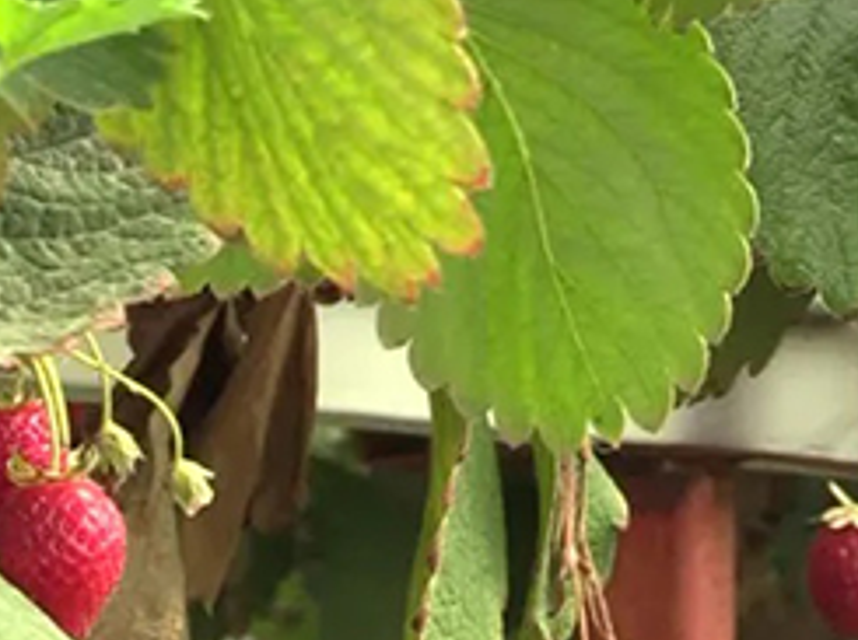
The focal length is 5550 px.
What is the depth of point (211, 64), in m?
0.873
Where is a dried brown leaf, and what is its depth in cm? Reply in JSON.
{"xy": [155, 617], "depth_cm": 122.7}
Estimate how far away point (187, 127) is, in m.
0.883
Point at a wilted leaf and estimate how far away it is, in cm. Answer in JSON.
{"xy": [453, 603], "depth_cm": 115.0}
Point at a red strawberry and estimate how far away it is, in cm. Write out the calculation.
Pixel: (61, 547)
Edge pixels: (36, 484), (89, 631)
Size in pixels = sqrt((89 - 36)^2 + (631 - 484)^2) = 156 px
Actual size: about 3.1 cm
Depth = focal length * actual size / size in pixels = 5550 * 3.1 / 156 = 110.3 cm
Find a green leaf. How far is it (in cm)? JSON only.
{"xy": [1, 274], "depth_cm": 102.2}
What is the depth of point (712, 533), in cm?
154.0
